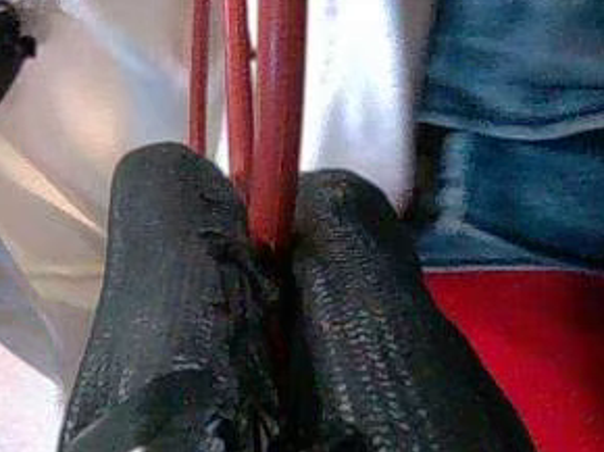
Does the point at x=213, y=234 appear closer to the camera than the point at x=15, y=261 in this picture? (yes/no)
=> Yes
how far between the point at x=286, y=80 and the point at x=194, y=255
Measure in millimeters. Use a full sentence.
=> The actual distance between the point at x=286, y=80 and the point at x=194, y=255 is close to 18 mm.
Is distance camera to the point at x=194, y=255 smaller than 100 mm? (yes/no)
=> Yes
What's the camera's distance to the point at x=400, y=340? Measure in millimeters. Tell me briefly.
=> The point at x=400, y=340 is at a depth of 68 mm.
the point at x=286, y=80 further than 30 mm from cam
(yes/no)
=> Yes
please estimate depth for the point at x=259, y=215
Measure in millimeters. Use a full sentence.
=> The camera sees the point at x=259, y=215 at a depth of 81 mm.
